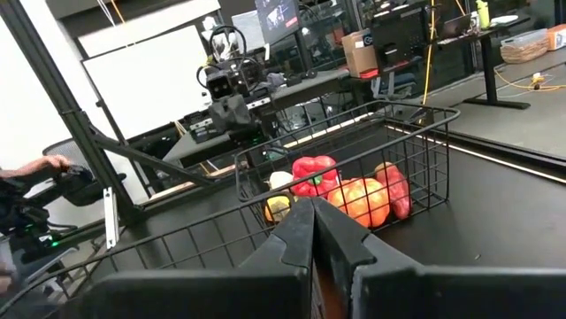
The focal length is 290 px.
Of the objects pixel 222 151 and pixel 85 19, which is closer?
pixel 222 151

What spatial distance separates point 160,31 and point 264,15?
2528mm

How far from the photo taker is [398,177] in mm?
432

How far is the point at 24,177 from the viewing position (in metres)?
0.761

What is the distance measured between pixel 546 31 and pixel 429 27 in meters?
2.901

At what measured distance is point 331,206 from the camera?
0.097 metres

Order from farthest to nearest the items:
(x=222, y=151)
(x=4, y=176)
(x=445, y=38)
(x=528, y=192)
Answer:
1. (x=445, y=38)
2. (x=222, y=151)
3. (x=4, y=176)
4. (x=528, y=192)

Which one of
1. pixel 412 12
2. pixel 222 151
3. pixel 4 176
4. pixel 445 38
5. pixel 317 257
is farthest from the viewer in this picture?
pixel 445 38

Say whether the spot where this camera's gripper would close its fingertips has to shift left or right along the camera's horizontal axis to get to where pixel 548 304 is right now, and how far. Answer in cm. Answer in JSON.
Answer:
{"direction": "right", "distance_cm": 2.3}

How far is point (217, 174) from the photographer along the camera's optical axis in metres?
0.896

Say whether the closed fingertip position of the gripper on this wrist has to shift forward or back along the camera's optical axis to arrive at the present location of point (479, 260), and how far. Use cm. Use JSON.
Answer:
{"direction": "forward", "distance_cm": 18.1}

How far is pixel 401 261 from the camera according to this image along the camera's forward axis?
0.060 meters

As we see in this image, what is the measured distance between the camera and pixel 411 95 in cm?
364.3

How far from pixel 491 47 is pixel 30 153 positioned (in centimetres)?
459.5

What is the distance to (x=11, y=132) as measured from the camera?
8.490 feet

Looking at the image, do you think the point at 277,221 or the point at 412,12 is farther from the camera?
the point at 412,12

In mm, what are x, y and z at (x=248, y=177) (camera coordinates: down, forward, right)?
(45, 748, -101)

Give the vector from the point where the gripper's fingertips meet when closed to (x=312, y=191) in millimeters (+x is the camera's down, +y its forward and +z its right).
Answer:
(27, 309, 25)

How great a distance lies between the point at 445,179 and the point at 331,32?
3407 millimetres

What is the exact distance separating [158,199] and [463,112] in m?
3.311

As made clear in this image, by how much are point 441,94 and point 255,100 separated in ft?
13.240

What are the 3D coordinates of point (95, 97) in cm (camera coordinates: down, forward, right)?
(-66.6, 305.1, -205.4)

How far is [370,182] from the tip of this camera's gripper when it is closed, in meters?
0.298

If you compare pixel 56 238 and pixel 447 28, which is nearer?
pixel 56 238

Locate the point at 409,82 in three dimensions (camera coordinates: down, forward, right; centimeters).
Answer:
(-97.1, 360.3, 153.3)

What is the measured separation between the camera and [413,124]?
674mm

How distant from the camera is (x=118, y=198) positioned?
717 mm
